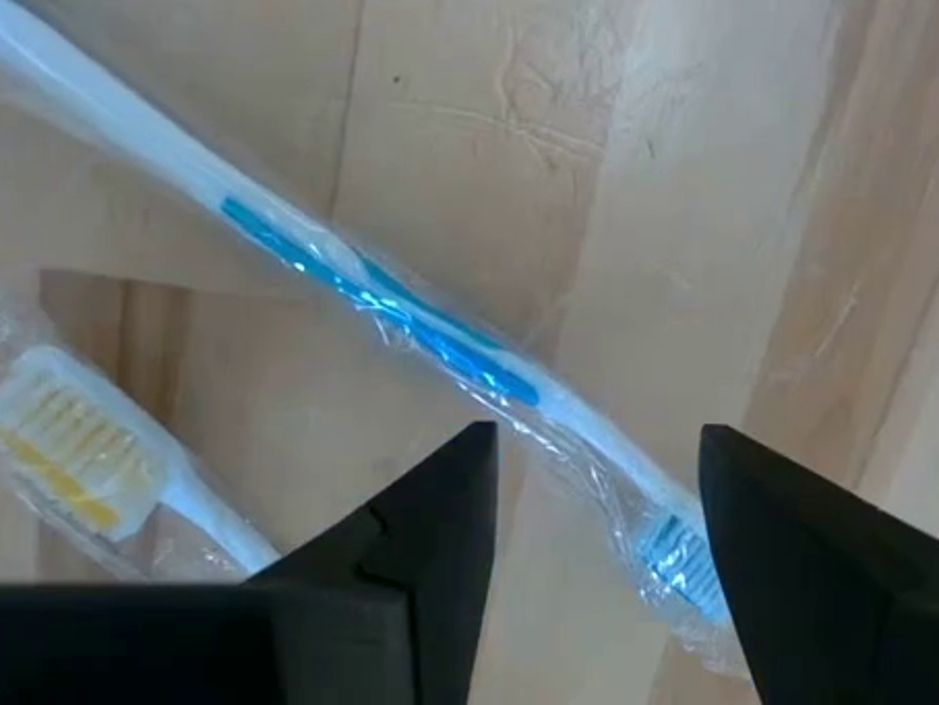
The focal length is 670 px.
<question>Is the whitish toothbrush at (x=83, y=445) found on the right side of the jaws from the camera's view?</question>
<answer>no</answer>
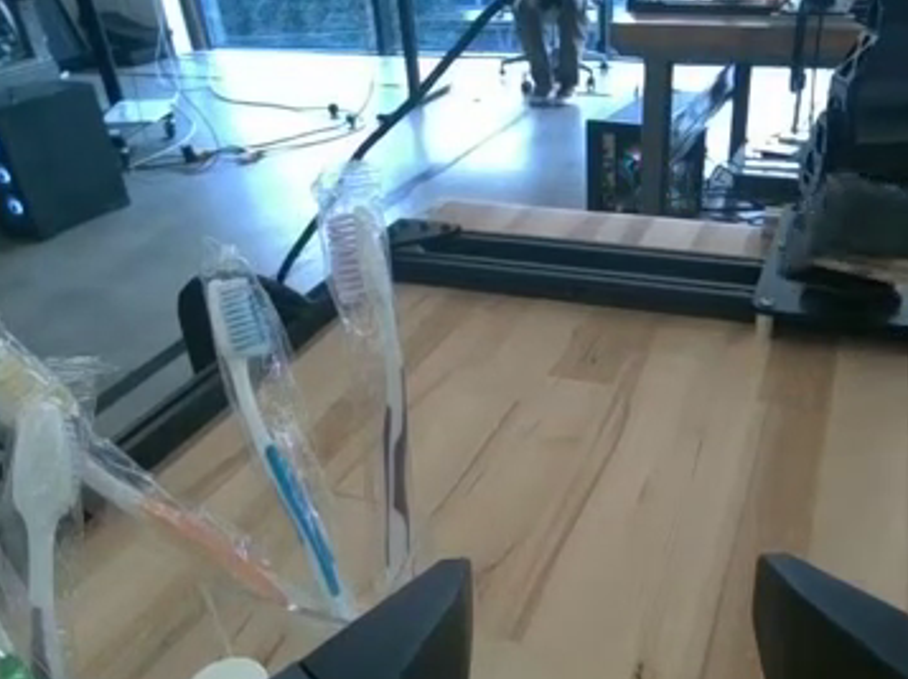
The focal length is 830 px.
<question>Is the whitish toothbrush at (x=47, y=448) found on the right side of the jaws from the camera's view?</question>
<answer>no</answer>
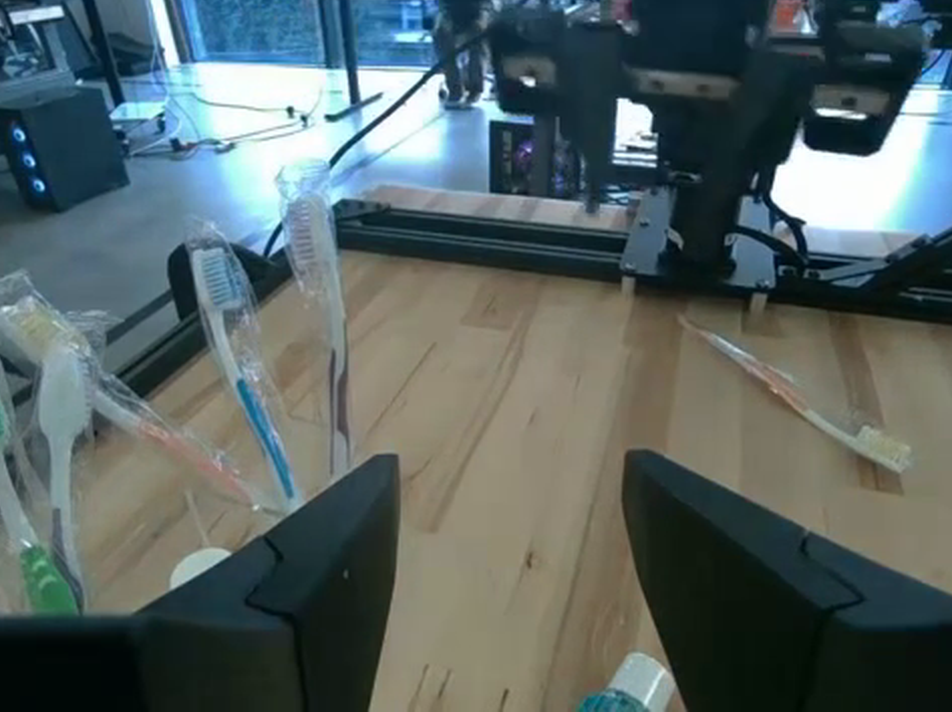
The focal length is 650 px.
<question>Is the whitish toothbrush at (x=220, y=290) found on the right side of the jaws from the camera's view?</question>
<answer>no</answer>
